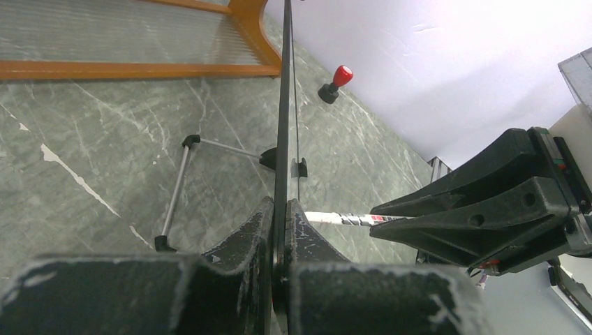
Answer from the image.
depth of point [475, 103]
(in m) 0.683 m
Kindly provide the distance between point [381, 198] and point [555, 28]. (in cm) 46.5 cm
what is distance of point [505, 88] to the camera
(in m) 0.643 m
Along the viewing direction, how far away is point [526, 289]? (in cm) 62.0 cm
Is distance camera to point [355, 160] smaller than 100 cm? yes
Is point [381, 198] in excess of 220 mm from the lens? yes
